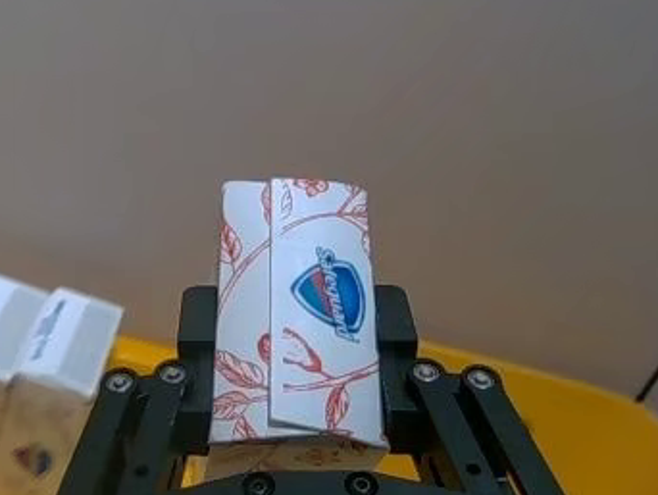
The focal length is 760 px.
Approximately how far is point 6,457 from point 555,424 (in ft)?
0.937

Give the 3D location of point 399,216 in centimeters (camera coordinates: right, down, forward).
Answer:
(3.3, -1.6, 37.3)

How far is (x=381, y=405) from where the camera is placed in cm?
15.6

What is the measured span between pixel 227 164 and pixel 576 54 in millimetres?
162

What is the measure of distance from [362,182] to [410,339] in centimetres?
20.7

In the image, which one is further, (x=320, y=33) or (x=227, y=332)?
(x=320, y=33)

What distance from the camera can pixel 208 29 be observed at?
317 mm

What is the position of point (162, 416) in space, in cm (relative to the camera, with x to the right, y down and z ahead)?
(-3.2, 3.2, 14.5)

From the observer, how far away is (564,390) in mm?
427

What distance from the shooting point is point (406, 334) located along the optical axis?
16.2cm

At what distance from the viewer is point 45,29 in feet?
1.032

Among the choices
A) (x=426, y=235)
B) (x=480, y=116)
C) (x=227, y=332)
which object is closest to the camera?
(x=227, y=332)

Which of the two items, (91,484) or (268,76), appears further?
(268,76)

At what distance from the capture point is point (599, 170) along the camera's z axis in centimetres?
36.1

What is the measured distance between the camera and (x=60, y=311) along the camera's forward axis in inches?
13.91

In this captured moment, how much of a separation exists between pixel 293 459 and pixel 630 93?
255 mm

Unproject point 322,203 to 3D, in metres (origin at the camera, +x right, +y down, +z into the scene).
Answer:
(-0.002, -0.010, 0.167)

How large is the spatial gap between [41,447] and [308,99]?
19.8 cm

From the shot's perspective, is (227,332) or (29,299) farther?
(29,299)

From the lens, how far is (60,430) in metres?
0.335

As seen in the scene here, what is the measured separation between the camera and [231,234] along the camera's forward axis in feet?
0.536

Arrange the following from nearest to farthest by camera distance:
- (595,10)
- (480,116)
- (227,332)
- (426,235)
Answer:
(227,332) < (595,10) < (480,116) < (426,235)

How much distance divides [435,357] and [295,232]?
0.262 meters
